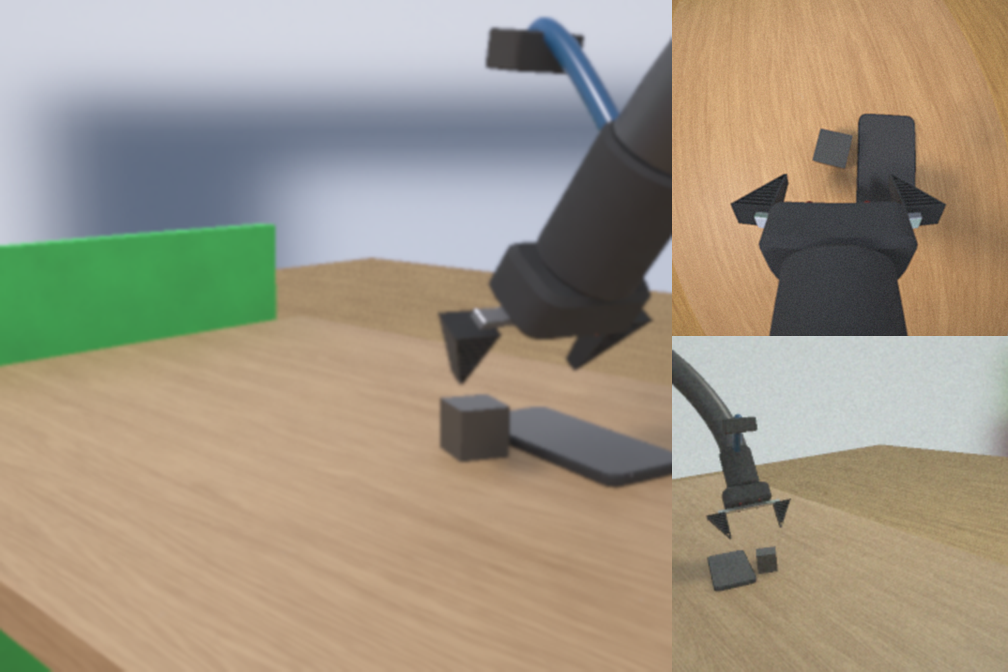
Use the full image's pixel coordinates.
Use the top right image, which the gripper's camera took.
how much to nudge the hand left or right for the block
=> left 0.5 cm
does the gripper need to shift left to line up with the phone
=> no
Along the viewing direction, how far away is the phone?
=> roughly 22.7 cm
Advance the TCP 2 cm along its approach direction: would it remain short of the block?
=> yes
